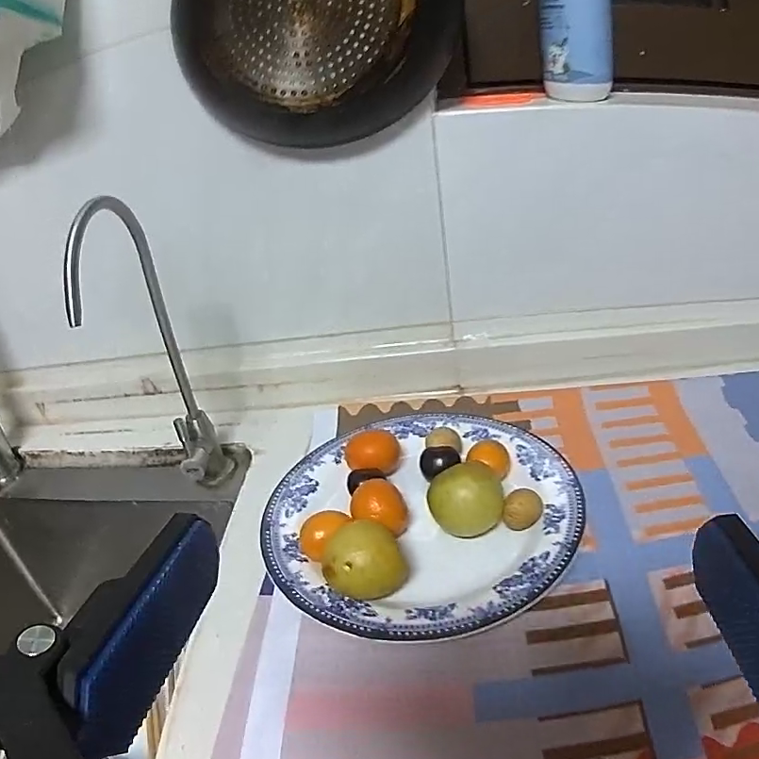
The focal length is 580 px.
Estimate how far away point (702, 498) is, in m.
0.38
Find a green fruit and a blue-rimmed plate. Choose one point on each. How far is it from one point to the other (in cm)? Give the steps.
Green fruit: at (464, 498), depth ~ 35.2 cm
Blue-rimmed plate: at (464, 587), depth ~ 33.1 cm
Difference across the image ~ 5.2 cm
Depth difference = 35.2 - 33.1 = 2.1 cm
Total distance = sqrt(difference across the image**2 + depth difference**2) = sqrt(5.2**2 + 2.1**2) = 5.6 cm
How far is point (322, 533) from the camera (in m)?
0.34
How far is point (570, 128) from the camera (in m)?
0.44
